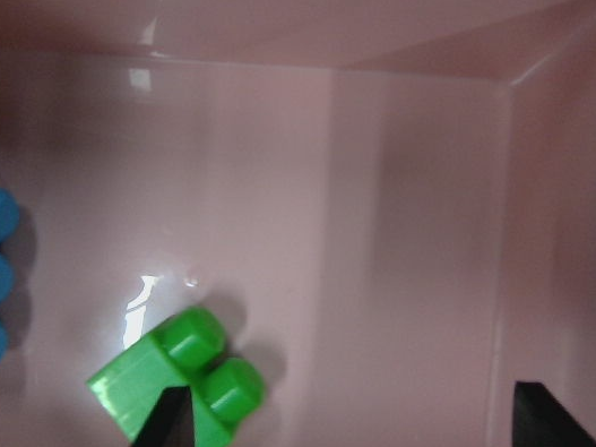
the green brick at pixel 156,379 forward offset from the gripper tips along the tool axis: 0.08m
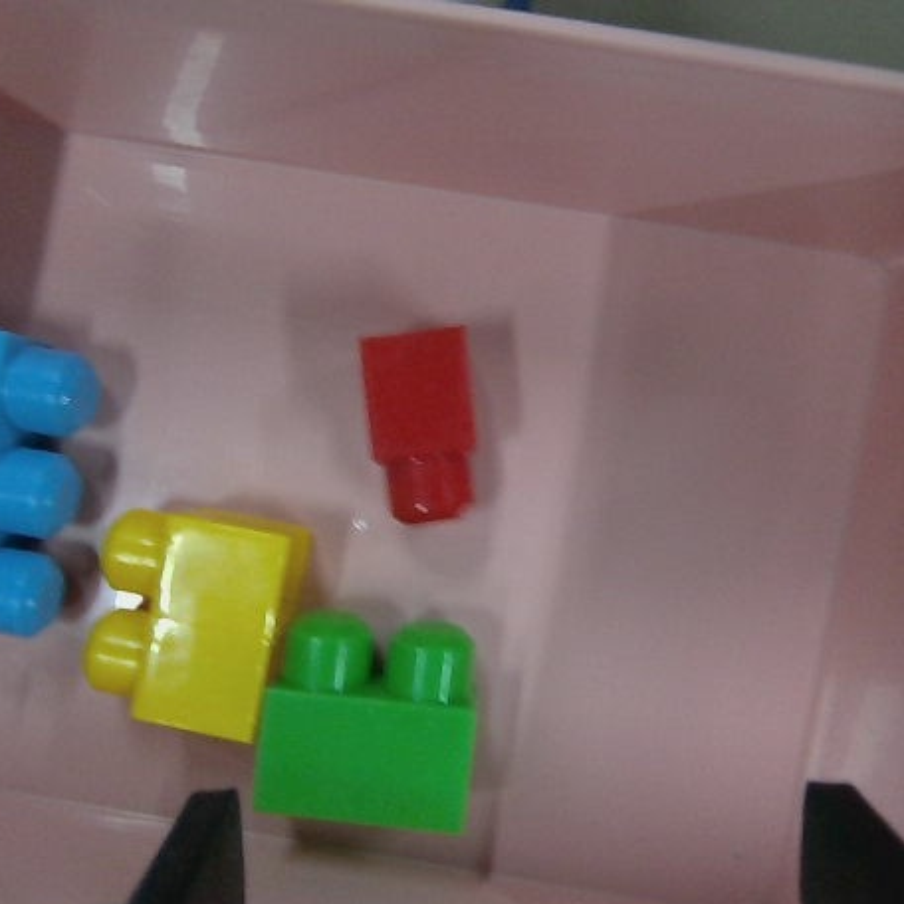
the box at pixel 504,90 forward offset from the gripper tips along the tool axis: 0.08m
